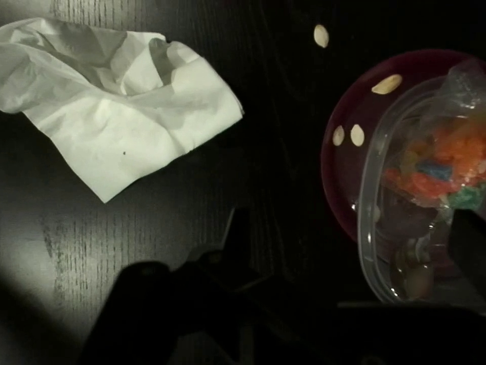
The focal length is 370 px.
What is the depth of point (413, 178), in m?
0.292
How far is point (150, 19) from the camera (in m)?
0.314
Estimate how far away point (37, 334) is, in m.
0.345
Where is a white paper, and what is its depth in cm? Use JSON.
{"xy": [127, 100], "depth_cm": 28.0}
